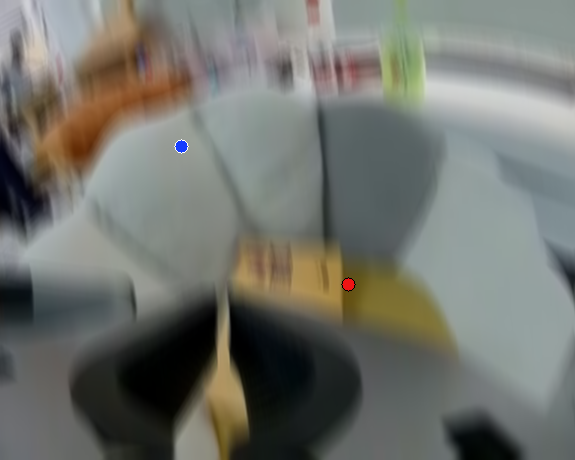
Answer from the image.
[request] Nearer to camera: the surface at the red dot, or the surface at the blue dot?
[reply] The surface at the blue dot.
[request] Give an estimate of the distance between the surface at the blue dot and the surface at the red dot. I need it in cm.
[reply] 35.9 centimeters.
